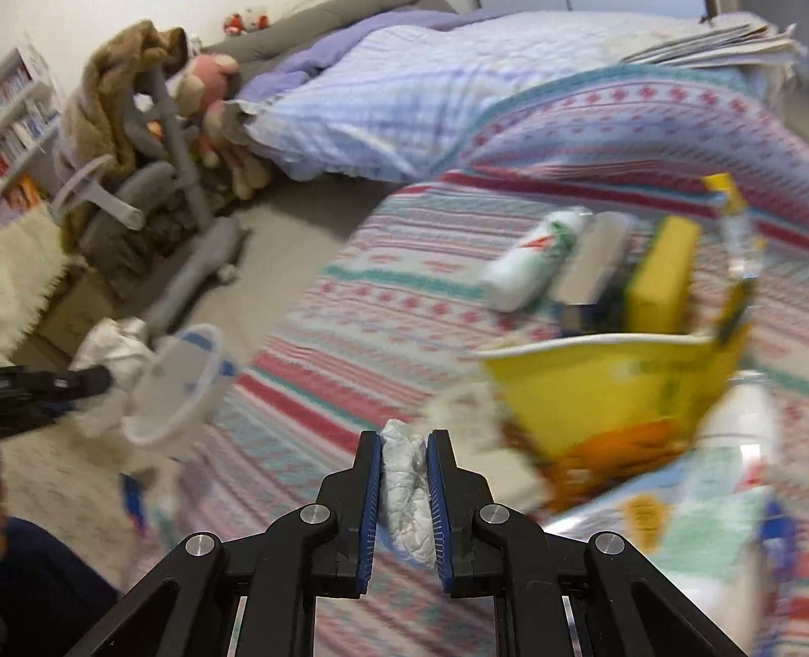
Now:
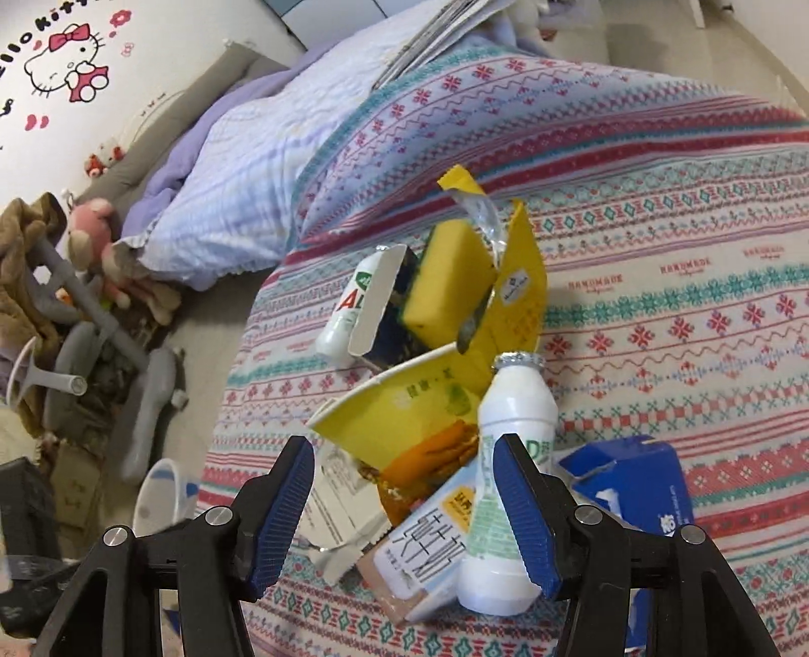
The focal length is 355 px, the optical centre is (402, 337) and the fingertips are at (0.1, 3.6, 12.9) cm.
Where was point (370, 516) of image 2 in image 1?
[505, 489]
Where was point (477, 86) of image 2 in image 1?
[729, 115]
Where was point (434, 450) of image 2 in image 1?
[642, 443]
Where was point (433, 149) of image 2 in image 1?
[664, 145]
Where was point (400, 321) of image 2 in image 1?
[629, 289]
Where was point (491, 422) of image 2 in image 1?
[731, 433]
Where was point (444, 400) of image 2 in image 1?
[652, 392]
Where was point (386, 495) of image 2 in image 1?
[563, 474]
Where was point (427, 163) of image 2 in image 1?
[649, 155]
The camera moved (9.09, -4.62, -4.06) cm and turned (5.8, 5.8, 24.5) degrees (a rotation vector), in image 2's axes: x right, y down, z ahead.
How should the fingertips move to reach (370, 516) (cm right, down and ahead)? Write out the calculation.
Match in image 1: (505, 489)
Lens distortion: too large to triangulate
Depth by eye ~ 22.8 cm
Right of the camera ~ -2.3 cm
Down from the camera ~ 12.7 cm
From the fingertips = (right, down, depth) - fingertips = (-2.3, 12.7, 22.8) - (0.1, 3.6, 12.9) = (-2.4, 9.1, 9.9) cm
Between the fingers? no
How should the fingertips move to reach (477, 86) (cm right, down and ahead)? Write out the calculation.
Match in image 1: (729, 115)
Lens distortion: too large to triangulate
Depth by eye ~ 22.9 cm
Right of the camera ~ 6.1 cm
Down from the camera ~ -20.2 cm
From the fingertips = (right, down, depth) - fingertips = (6.1, -20.2, 22.9) - (0.1, 3.6, 12.9) = (6.0, -23.8, 10.0) cm
Between the fingers? no
